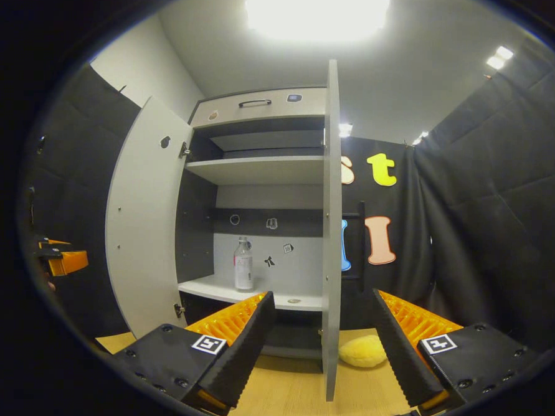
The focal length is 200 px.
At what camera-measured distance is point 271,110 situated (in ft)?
1.924

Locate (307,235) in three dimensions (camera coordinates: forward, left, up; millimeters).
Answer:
(794, -120, -128)

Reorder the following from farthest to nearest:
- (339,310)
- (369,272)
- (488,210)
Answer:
(369,272), (488,210), (339,310)

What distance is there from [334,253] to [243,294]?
482 millimetres

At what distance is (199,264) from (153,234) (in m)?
0.290

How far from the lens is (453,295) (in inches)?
23.84

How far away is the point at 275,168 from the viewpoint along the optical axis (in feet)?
2.075

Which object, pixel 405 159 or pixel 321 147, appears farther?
pixel 405 159

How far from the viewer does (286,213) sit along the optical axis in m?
0.834

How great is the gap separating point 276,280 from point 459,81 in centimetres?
209.1

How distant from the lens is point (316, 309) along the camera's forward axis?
478 millimetres

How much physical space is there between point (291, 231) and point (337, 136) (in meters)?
0.602

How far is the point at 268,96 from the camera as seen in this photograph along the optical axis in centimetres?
61.1

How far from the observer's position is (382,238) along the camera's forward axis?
947 mm

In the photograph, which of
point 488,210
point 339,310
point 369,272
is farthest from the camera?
point 369,272

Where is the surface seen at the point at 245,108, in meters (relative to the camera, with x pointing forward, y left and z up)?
(0.617, 0.132, 0.394)

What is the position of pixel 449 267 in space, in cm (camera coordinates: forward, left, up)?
(67.8, -84.4, -35.4)

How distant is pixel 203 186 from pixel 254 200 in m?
0.238

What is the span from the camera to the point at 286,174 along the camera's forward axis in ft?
2.259

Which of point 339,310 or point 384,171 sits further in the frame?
point 384,171

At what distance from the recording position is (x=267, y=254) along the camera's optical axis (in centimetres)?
81.9

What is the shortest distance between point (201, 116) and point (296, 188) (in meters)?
0.525

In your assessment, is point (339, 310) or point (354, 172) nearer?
point (339, 310)
